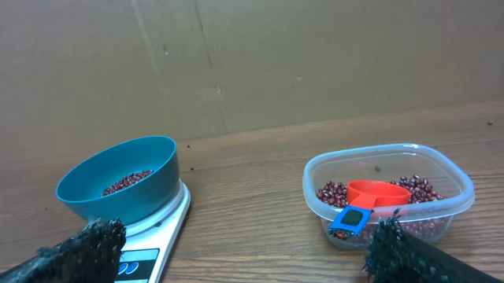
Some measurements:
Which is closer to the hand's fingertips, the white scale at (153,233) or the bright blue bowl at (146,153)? The white scale
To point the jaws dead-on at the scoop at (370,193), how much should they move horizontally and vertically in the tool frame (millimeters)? Right by 130 mm, down by 97 mm
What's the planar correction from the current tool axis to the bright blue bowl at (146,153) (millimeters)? Left by 184 mm, down by 136 mm
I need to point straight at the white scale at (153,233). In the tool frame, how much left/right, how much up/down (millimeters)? Left by 131 mm, down by 185 mm
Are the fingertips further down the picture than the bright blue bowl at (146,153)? Yes
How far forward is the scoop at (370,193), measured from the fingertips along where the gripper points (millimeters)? 157 mm
